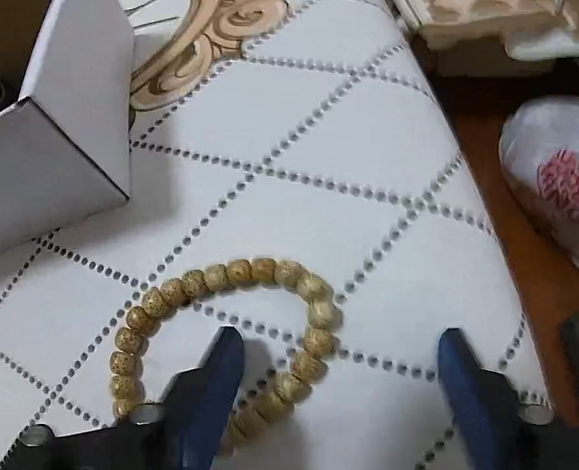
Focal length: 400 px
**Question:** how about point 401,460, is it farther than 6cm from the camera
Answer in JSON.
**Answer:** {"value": true}

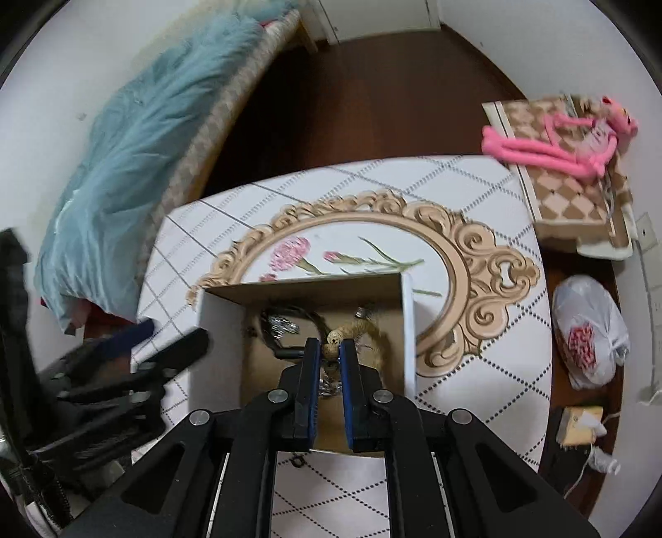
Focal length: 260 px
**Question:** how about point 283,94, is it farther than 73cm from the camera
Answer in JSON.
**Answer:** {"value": true}

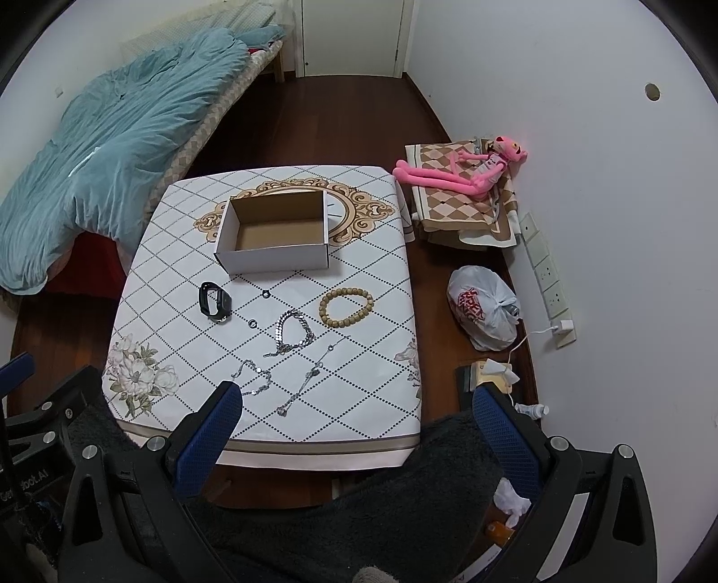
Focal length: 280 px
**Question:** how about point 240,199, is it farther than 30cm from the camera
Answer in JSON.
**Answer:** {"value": true}

